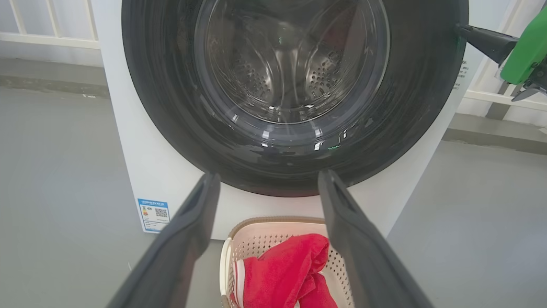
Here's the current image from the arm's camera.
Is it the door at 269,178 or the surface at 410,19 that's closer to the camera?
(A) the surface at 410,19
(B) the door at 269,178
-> A
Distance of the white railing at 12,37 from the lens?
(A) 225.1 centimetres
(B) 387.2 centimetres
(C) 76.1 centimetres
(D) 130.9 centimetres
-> D
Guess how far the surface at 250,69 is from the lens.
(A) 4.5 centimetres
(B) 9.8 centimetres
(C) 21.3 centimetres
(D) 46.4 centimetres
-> D
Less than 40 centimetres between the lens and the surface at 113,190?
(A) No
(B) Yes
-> A
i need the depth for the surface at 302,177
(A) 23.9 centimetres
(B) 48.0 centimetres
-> B
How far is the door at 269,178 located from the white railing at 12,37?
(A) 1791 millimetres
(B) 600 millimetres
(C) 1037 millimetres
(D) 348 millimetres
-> A
